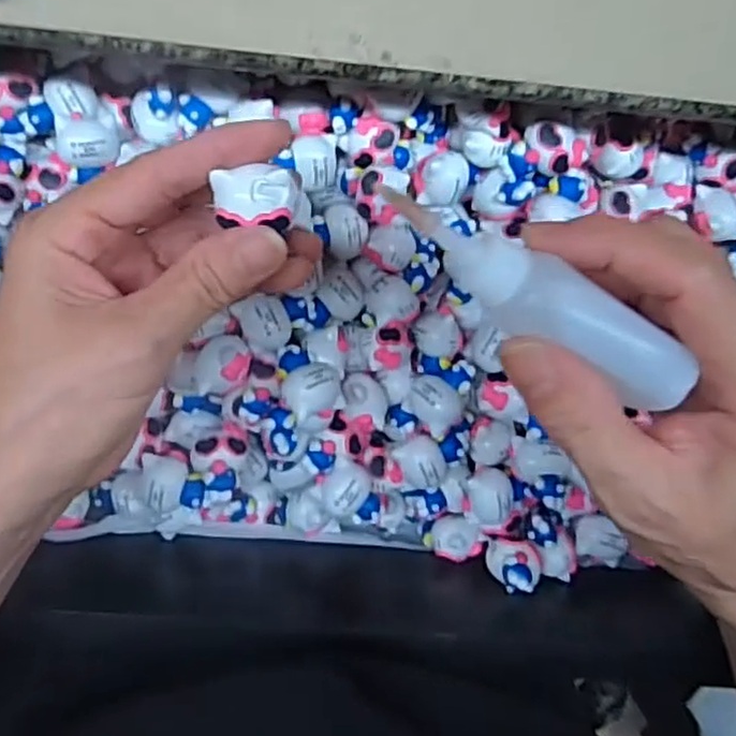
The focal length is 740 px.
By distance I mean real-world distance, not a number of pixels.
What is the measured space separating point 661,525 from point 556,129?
0.17 m

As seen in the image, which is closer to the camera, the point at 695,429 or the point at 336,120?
the point at 695,429

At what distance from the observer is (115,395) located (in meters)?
0.21

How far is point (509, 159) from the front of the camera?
321mm

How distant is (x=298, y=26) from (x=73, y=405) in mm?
141

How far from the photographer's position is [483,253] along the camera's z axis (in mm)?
190

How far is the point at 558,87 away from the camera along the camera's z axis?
0.846 ft

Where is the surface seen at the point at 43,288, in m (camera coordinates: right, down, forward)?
(-0.093, -0.023, 0.205)

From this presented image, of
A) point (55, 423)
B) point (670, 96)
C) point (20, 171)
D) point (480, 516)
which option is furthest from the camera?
point (480, 516)

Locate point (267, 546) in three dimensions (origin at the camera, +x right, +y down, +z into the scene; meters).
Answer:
(-0.052, 0.088, 0.389)

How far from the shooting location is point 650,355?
19.5cm

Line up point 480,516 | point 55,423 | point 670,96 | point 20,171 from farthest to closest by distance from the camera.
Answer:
point 480,516, point 20,171, point 670,96, point 55,423

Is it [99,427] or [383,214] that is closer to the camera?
[99,427]

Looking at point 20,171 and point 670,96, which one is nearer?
point 670,96

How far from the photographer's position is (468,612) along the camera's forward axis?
1.280 ft

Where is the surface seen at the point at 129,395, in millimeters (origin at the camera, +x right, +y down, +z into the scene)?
(-68, 7, 208)

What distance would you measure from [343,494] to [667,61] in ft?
0.73

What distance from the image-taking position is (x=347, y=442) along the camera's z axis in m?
0.36

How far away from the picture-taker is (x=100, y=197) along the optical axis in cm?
20.8

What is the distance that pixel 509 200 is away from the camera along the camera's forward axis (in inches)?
12.73

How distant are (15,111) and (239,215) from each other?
0.512ft

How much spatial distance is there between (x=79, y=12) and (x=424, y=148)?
0.551 ft

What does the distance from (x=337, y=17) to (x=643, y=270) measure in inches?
5.14
